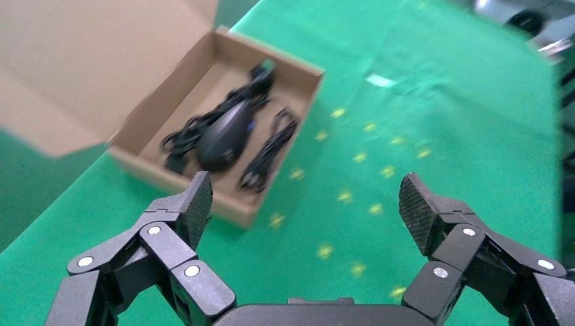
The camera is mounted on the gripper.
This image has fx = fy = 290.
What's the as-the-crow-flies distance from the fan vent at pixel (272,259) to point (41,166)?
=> No fan vent in this image.
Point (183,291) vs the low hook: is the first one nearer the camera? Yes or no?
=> Not in frame.
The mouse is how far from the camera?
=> 32.9 cm.
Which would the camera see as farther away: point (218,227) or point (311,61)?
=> Point (311,61).
